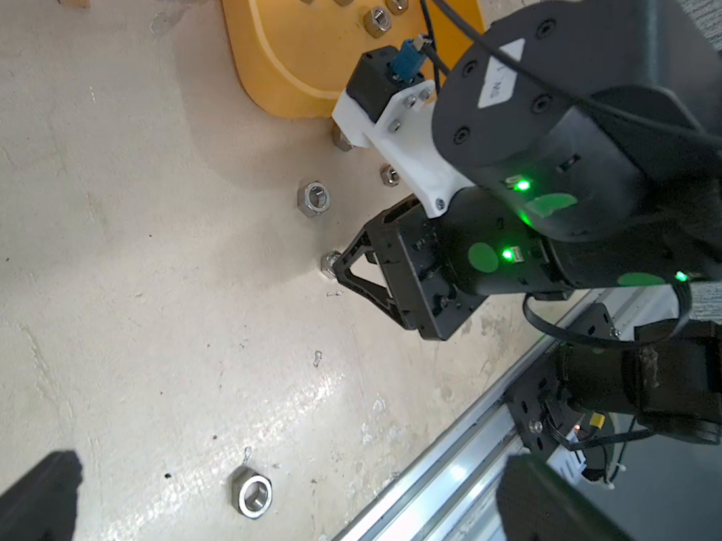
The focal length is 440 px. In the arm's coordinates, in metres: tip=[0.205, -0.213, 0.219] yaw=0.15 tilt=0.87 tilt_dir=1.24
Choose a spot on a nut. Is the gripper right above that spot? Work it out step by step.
Nut: at (253, 493)
Spot straight below the gripper: (133, 399)
Gap right in the image: about 0.080 m
Gap up in the image: about -0.059 m
Image right, in the arm's axes = (cos(yaw), sin(yaw)) = (cos(0.15), sin(0.15)) = (0.989, 0.149)
Image up, in the arm's axes = (-sin(yaw), cos(yaw)) = (-0.149, 0.989)
Move = gap right * image right + gap up * image up = 0.080 * (0.989, 0.149) + (-0.059) * (-0.149, 0.989) = (0.088, -0.046) m
Target = tip + move = (0.205, -0.213) + (0.088, -0.046) = (0.293, -0.259) m
Distance to move = sqrt(0.088^2 + (-0.046)^2) = 0.099 m
Lined up (within 0.02 m)? 0.099 >= 0.02, so no
